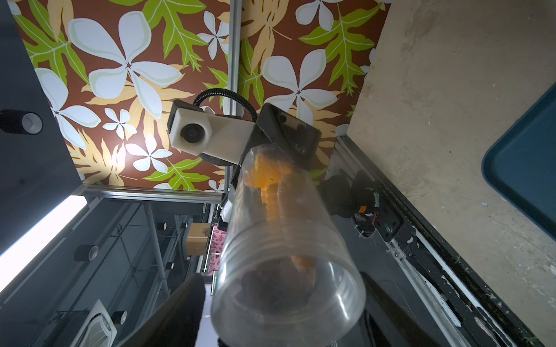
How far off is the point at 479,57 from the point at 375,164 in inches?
10.94

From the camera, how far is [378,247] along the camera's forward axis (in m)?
0.491

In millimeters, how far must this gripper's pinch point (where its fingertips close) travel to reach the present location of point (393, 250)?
454

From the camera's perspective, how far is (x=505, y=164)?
0.867 ft

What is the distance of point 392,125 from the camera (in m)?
0.480

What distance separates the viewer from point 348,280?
0.257 feet

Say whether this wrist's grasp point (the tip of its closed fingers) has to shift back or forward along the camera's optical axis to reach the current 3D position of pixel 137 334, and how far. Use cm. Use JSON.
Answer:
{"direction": "back", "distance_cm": 3.5}

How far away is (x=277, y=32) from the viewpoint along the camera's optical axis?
22.06 inches

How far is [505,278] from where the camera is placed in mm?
260

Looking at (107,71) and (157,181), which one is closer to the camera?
(107,71)

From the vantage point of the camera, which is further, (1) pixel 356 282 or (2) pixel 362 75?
(2) pixel 362 75

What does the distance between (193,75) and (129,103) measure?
21.8 centimetres

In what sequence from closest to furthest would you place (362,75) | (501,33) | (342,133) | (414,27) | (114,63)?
(501,33), (414,27), (114,63), (362,75), (342,133)

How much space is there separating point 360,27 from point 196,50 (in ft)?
1.593

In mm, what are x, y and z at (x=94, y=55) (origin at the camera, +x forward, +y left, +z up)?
(528, 495, 296)

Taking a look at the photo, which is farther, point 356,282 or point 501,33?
point 501,33

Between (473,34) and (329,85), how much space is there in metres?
0.371

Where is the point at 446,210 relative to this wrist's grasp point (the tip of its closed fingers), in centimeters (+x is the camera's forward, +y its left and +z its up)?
(24.6, -29.7, -1.1)

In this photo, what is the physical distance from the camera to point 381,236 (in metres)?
0.479

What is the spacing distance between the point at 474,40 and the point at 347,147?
38.5 centimetres

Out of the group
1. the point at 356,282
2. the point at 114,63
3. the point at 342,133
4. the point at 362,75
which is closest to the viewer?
the point at 356,282

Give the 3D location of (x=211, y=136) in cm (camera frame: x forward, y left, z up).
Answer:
(19.7, 6.5, 3.4)

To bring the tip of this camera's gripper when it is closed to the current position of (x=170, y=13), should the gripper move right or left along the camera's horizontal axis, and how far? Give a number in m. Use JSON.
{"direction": "left", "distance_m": 0.276}

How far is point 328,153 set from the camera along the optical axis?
788 mm

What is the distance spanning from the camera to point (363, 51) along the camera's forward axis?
2.016 ft

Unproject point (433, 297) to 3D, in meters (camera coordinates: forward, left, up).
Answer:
(0.350, -0.281, -0.210)

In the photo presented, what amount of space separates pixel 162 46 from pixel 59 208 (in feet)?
1.799
